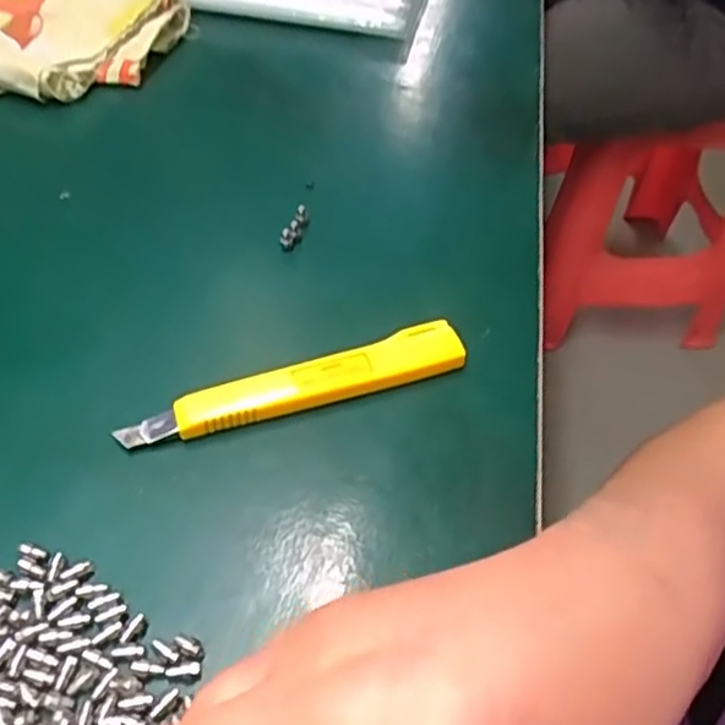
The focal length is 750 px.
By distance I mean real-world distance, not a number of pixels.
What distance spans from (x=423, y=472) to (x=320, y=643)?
108 millimetres

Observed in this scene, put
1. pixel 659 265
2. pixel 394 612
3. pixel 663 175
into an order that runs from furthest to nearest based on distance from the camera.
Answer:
pixel 663 175, pixel 659 265, pixel 394 612

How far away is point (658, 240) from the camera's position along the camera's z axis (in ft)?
5.104

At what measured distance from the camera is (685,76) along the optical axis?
2.892 feet

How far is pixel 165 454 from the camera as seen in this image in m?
0.275

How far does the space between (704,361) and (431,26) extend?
1066mm

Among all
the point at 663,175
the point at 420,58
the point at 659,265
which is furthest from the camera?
the point at 663,175

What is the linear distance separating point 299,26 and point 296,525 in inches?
14.02

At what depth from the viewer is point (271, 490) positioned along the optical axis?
266 millimetres

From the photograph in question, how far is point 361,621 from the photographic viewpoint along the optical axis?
17.6 cm

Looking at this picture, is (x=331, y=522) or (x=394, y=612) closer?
(x=394, y=612)

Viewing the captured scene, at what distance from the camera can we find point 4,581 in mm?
240

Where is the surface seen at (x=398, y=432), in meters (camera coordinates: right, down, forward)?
(0.013, 0.026, 0.278)

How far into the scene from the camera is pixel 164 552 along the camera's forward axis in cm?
25.2

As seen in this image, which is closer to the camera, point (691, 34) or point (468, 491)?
point (468, 491)

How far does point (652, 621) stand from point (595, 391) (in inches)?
51.15

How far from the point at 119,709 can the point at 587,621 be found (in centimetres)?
13.6

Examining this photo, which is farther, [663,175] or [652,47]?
[663,175]

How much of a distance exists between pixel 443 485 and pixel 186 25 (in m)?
0.352

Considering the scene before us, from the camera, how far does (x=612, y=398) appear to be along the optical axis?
1.435m

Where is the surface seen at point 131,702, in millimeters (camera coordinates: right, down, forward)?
(-67, 99, 217)

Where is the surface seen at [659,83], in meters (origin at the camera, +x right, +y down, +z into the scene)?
(0.348, -0.327, 0.874)

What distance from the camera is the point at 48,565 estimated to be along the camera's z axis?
0.243 metres
